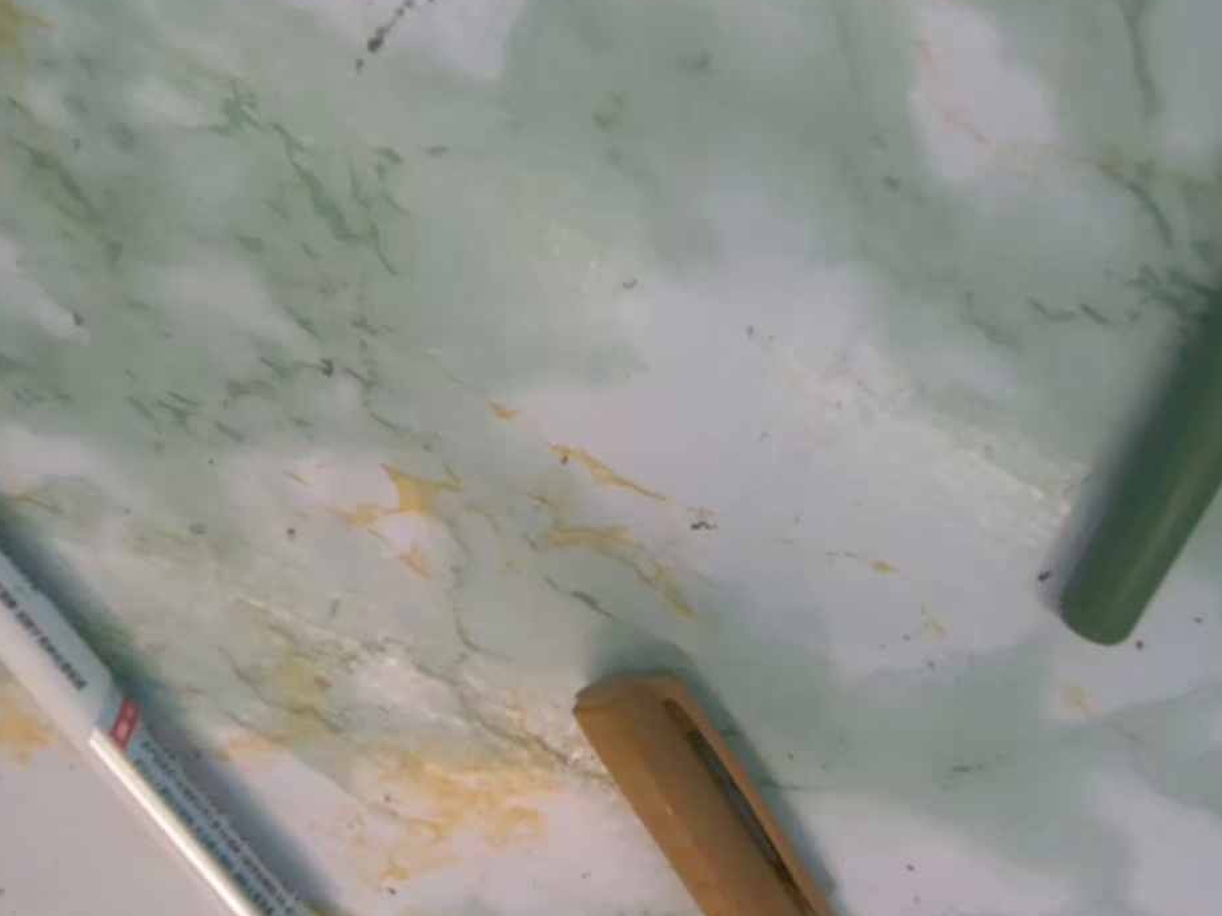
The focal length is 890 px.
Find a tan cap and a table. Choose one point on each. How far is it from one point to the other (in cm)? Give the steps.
Tan cap: pixel (703, 836), depth ≈ 13.6 cm
Table: pixel (652, 164), depth ≈ 12.4 cm
Offset across the image ≈ 9.2 cm
Depth offset = 13.6 − 12.4 = 1.2 cm
Straight-line distance = √(offset across the image² + depth offset²) = √(9.2² + 1.2²) = 9.3 cm
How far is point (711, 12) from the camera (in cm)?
11.9
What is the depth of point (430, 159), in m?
0.13
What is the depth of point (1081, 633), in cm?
12.8
